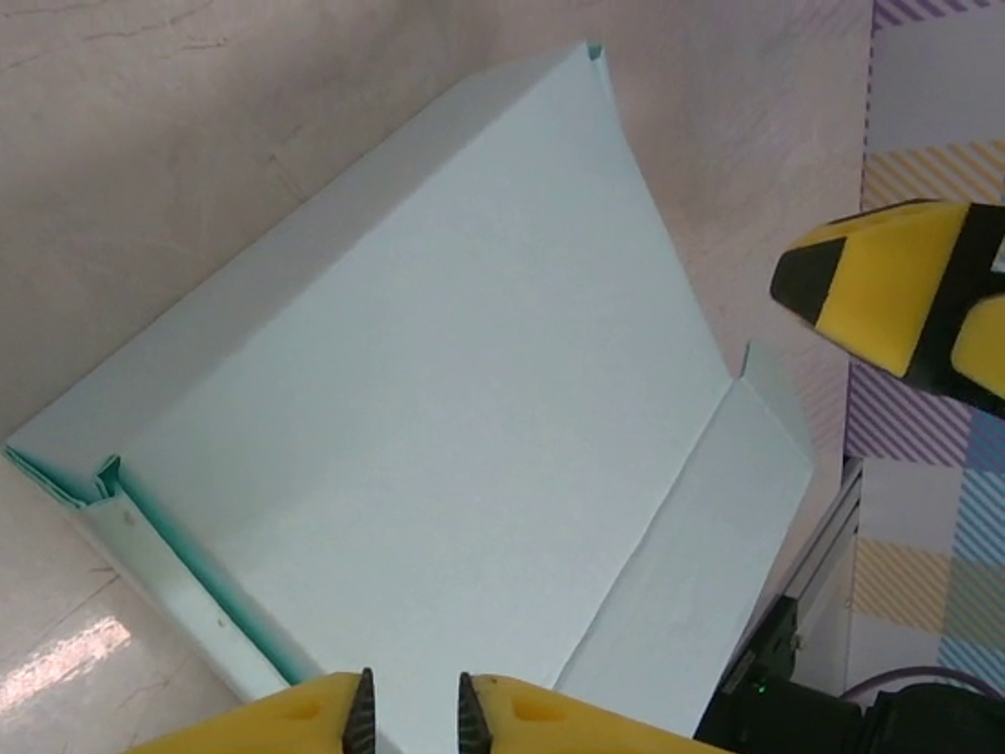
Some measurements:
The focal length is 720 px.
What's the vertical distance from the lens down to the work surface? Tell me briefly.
The lens's height over the work surface is 5.3 inches.
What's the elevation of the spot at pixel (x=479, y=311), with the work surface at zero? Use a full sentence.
Relative to the work surface, the height of the spot at pixel (x=479, y=311) is 1.8 inches.
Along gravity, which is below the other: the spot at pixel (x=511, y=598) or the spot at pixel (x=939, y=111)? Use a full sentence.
Of the spot at pixel (x=511, y=598) and the spot at pixel (x=939, y=111), the spot at pixel (x=939, y=111) is lower.
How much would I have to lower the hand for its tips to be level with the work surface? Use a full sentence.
The tool tip's height over the work surface is 3.1 inches.
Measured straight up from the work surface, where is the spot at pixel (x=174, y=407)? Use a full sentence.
Relative to the work surface, the height of the spot at pixel (x=174, y=407) is 1.6 inches.
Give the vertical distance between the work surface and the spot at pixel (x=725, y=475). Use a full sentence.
Relative to the work surface, the height of the spot at pixel (x=725, y=475) is 2.6 inches.
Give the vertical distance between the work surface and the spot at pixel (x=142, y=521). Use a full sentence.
Relative to the work surface, the height of the spot at pixel (x=142, y=521) is 1.6 inches.
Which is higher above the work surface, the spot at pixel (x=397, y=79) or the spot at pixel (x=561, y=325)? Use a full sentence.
Of the spot at pixel (x=397, y=79) and the spot at pixel (x=561, y=325), the spot at pixel (x=561, y=325) is higher.
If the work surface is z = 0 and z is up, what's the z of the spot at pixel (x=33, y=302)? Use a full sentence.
Relative to the work surface, the height of the spot at pixel (x=33, y=302) is 0.0 inches.
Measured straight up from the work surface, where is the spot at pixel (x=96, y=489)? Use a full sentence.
Relative to the work surface, the height of the spot at pixel (x=96, y=489) is 1.5 inches.
